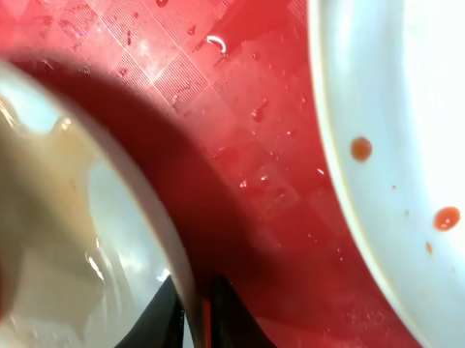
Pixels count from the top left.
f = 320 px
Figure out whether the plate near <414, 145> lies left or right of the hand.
right
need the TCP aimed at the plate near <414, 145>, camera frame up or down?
up
